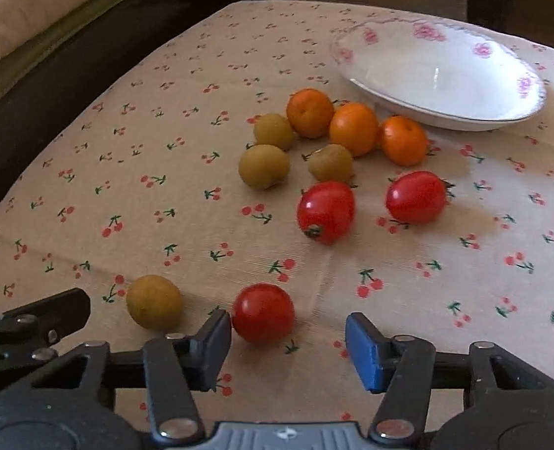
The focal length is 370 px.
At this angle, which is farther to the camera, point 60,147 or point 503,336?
point 60,147

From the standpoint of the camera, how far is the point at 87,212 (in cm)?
22.7

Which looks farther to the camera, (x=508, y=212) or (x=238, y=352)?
(x=508, y=212)

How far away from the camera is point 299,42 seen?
353 mm

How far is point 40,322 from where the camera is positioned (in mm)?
116

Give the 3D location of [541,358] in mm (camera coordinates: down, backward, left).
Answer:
(67, -141, -133)

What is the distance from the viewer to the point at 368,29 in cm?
30.4

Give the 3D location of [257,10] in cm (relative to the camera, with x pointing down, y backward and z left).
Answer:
(-28.3, -42.7, 2.8)

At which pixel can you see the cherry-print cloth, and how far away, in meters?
[530, 237], 0.185 meters

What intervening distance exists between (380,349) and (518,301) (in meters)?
0.12

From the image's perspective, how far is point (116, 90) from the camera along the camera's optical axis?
0.32 metres

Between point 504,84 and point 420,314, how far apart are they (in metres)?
0.23

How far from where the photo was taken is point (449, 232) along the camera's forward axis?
0.637 feet

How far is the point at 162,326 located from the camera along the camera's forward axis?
167 millimetres

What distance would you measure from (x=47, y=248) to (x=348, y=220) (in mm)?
192

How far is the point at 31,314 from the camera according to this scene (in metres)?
0.11

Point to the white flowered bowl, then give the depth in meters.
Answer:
[431, 78], 0.282 meters

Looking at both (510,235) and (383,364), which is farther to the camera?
(510,235)

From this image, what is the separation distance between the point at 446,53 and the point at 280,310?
0.974 feet
